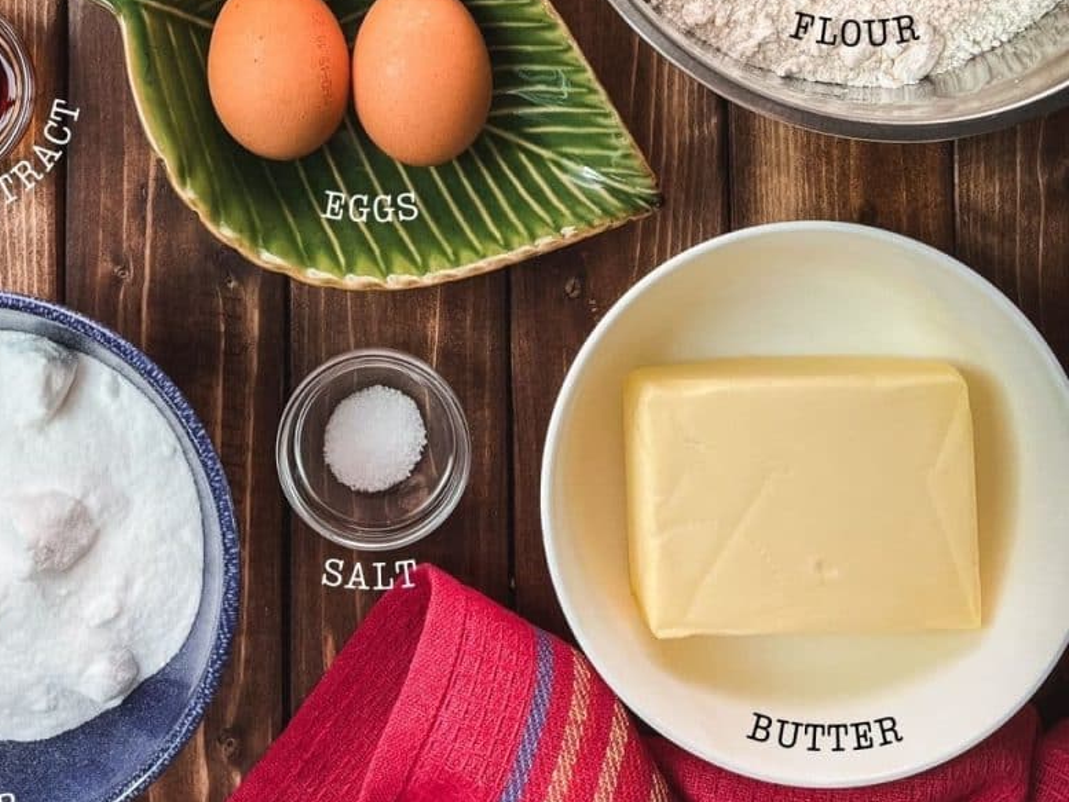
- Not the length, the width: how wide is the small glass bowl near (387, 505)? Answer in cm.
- 6 cm
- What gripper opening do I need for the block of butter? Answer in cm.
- 11 cm
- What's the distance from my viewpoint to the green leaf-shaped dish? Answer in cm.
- 66 cm
